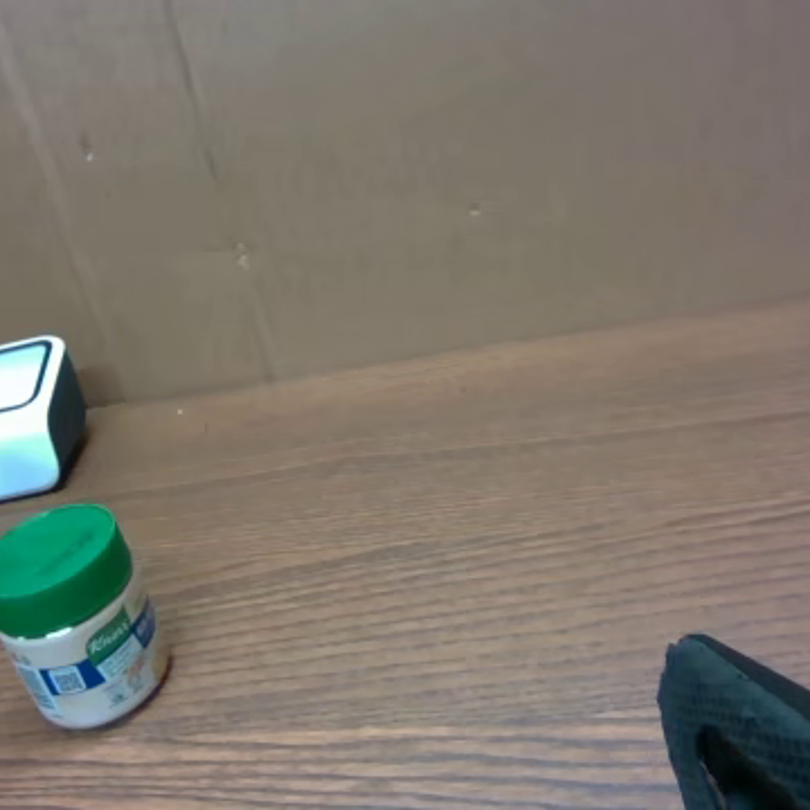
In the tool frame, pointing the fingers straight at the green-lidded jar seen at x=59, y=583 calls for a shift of 10.7 cm to the left and 12.3 cm down.
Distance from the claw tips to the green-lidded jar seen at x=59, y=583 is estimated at 23.6 cm.
